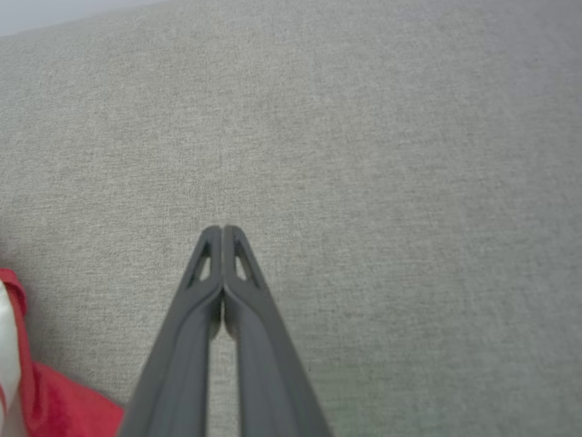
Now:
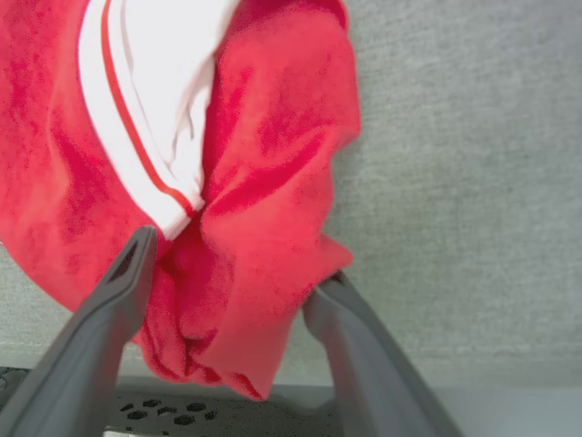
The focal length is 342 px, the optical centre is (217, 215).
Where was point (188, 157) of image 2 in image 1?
out of view
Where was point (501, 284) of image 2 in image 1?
out of view
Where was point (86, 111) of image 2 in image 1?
out of view
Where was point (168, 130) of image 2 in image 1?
out of view
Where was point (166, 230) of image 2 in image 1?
out of view
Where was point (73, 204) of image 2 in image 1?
out of view
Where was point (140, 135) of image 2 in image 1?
out of view
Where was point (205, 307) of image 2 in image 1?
out of view
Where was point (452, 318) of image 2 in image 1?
out of view
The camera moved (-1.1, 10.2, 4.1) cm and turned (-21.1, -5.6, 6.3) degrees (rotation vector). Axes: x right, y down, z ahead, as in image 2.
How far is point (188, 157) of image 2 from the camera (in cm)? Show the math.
Same point in image 1: out of view, so can't triangulate
Depth by eye ≈ 11.5 cm
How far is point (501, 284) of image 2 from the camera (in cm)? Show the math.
Same point in image 1: out of view, so can't triangulate
Depth by eye ≈ 11.6 cm
